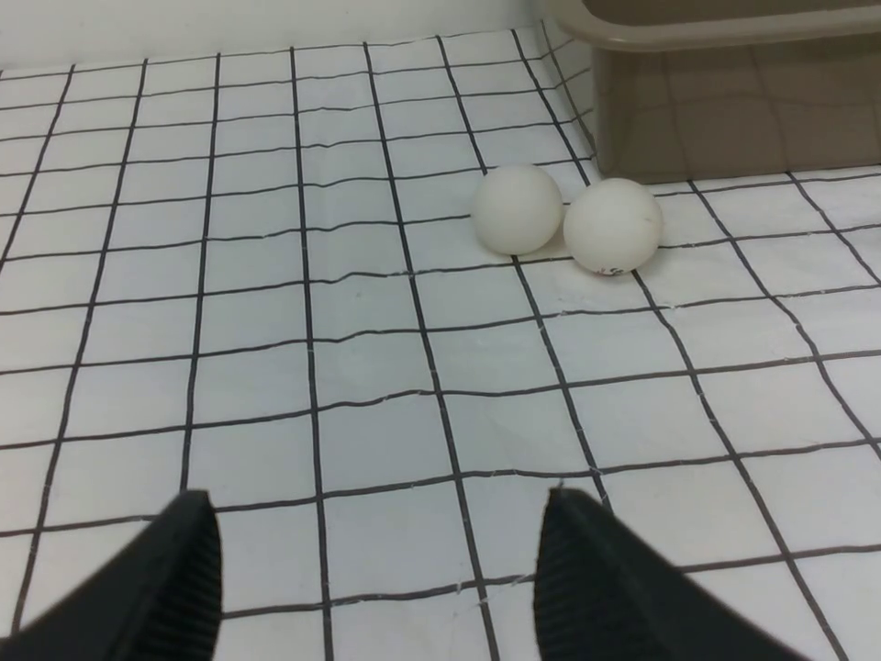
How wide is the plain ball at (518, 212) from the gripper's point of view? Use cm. Roughly 4.0 cm.
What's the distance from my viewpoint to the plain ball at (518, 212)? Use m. Roughly 0.361 m.
